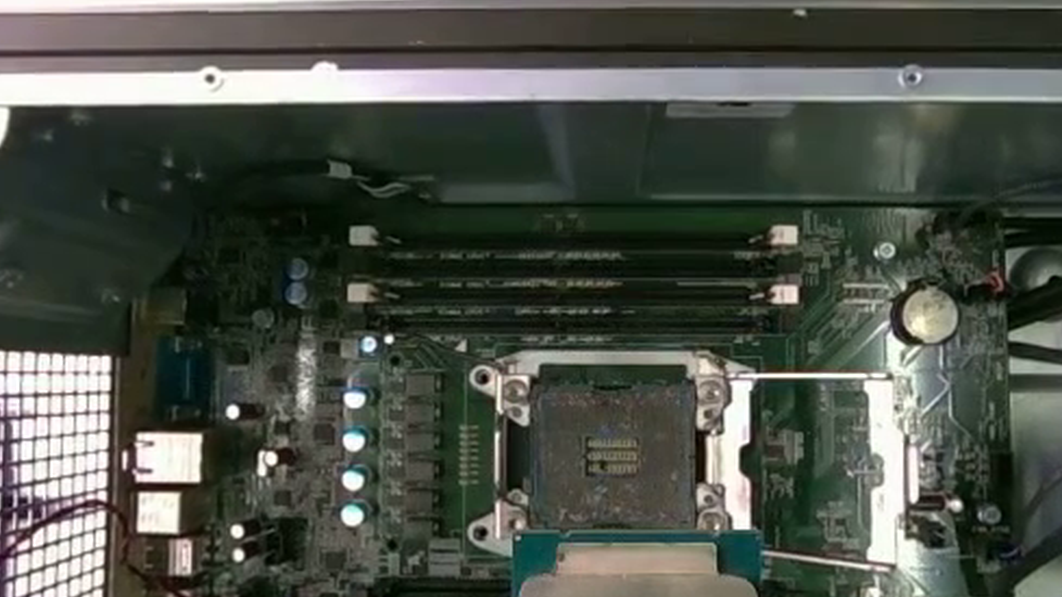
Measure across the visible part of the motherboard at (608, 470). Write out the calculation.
True span ≈ 28.4 cm
Opposite edges: (222, 463), (1010, 479)
Apparent span = sqrt((1010 - 222)^2 + (479 - 463)^2) = 788 px
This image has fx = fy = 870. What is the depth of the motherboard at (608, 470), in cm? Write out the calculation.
Distance from the camera = focal length * true span / apparent span = 870 * 28.4 / 788 = 31.4 cm
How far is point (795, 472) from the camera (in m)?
0.309
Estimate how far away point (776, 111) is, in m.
0.210
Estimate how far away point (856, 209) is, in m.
0.314
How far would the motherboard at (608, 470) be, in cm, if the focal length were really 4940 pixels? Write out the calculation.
Distance from the camera = focal length * true span / apparent span = 4940 * 28.4 / 788 = 178.0 cm
